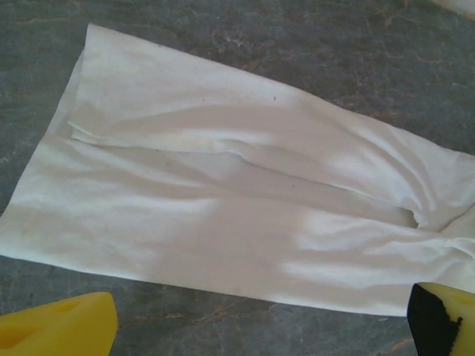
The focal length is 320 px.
With respect to the fingers, the white cloth at pixel (183, 170) is located on the left.
Only counting the approach direction, the white cloth at pixel (183, 170) is forward of the fingertip plane by 0.221 m.
